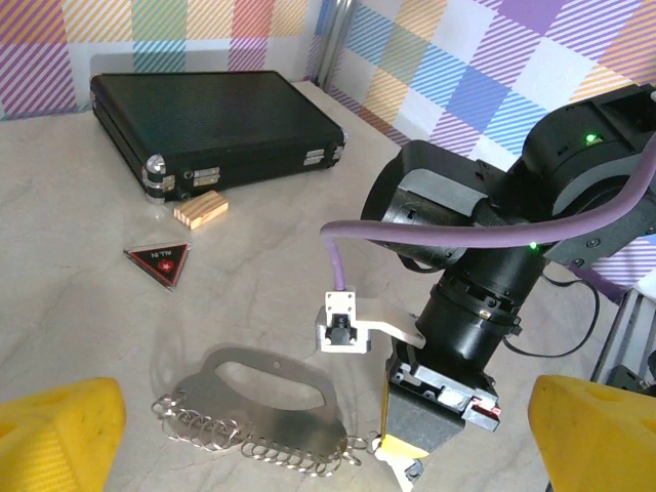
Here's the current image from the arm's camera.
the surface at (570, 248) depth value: 8.7 inches
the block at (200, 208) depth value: 18.7 inches
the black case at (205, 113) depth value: 20.4 inches
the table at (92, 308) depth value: 14.3 inches
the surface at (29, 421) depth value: 2.8 inches
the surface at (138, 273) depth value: 15.9 inches
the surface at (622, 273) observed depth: 26.2 inches
